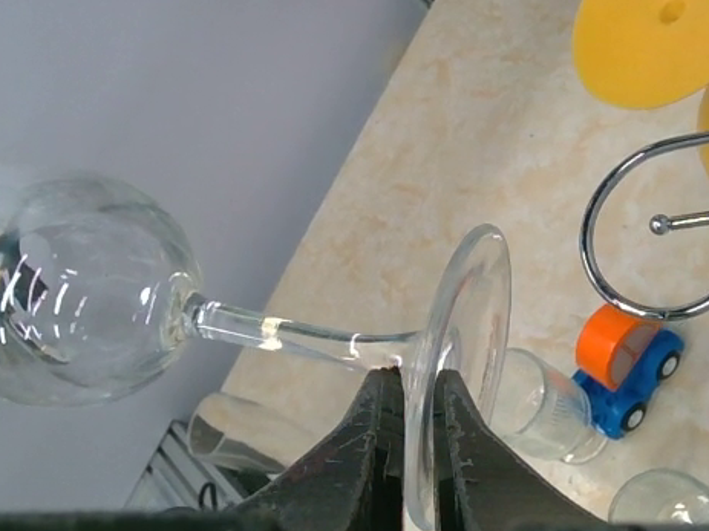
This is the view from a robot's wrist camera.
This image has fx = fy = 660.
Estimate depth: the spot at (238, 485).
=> 31.6 inches
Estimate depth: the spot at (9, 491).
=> 33.9 inches
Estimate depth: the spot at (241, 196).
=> 36.6 inches
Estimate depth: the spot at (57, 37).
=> 30.3 inches
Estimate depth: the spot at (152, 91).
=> 32.9 inches
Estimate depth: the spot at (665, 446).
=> 18.5 inches
